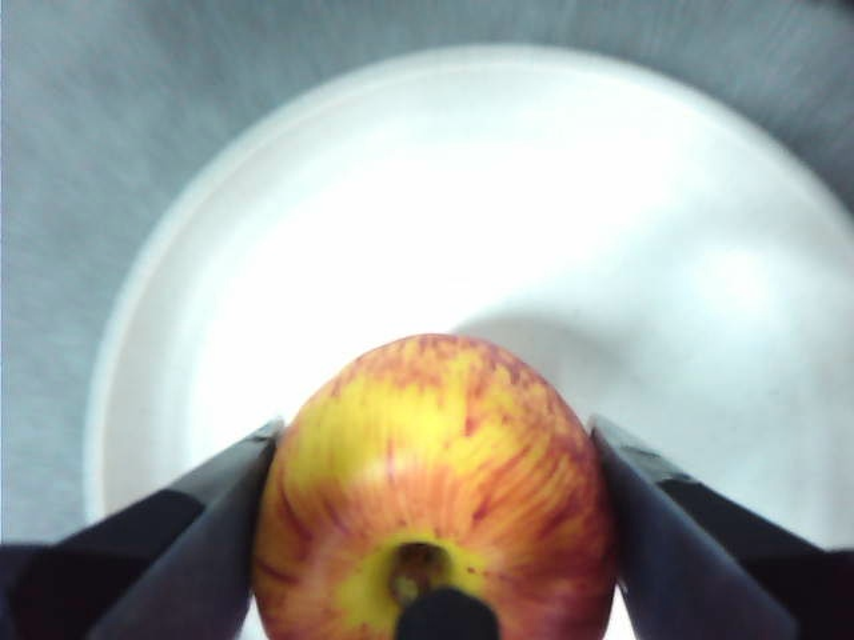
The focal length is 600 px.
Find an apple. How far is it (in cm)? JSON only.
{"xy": [437, 466], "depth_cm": 9.0}
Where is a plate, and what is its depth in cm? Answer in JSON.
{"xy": [558, 206], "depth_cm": 16.1}
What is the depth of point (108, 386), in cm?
16.2
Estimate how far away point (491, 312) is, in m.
0.17
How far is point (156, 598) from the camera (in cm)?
7.7
